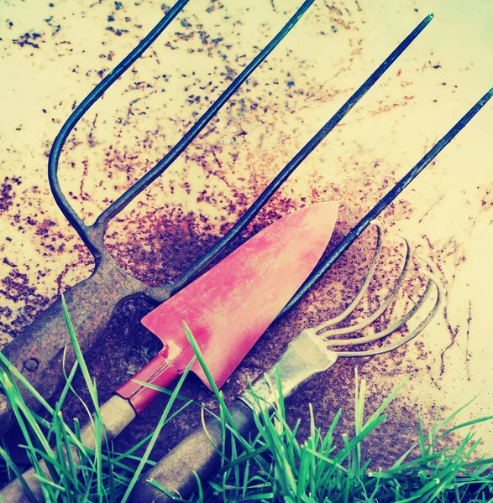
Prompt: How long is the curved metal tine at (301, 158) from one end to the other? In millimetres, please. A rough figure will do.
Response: Around 276 mm

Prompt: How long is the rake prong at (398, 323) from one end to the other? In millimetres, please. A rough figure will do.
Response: Around 90 mm

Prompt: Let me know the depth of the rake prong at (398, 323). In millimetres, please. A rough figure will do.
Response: Around 553 mm

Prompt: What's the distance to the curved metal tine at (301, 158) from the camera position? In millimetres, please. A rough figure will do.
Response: Around 565 mm

